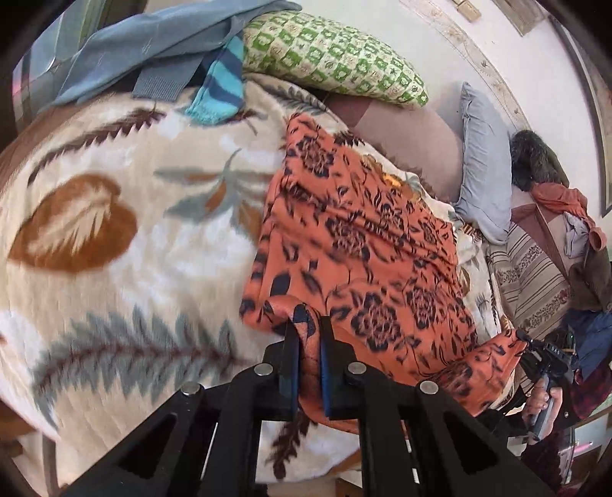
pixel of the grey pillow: (486, 168)
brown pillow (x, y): (406, 142)
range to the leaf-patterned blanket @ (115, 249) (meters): 0.155
